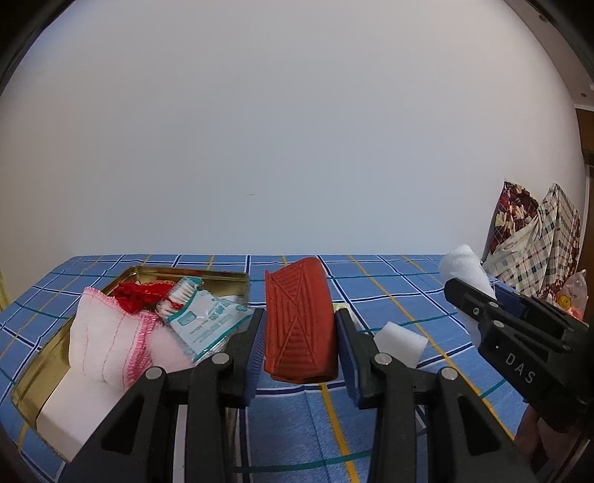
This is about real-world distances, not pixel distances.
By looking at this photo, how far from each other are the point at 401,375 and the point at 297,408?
0.460 feet

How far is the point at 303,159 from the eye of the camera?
1.508 feet

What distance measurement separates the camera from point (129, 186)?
380 millimetres

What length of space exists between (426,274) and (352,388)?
1.567ft

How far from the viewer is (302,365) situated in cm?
9.7

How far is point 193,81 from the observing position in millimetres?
327

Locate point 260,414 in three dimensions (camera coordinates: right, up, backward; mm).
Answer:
(-32, -136, -156)

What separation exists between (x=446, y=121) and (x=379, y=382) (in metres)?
0.688

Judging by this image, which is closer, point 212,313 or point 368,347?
point 368,347

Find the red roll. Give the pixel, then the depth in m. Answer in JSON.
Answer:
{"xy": [298, 323], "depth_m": 0.110}

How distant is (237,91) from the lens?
359mm

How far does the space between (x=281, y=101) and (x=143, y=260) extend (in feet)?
1.442

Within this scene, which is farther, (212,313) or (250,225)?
(250,225)

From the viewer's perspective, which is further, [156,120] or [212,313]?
[156,120]

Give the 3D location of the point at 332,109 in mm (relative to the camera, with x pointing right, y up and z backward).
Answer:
(76, 311, -426)

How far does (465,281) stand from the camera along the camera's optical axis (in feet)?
0.476

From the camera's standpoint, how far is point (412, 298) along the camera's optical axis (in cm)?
36.8

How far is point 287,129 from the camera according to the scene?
1.387 feet
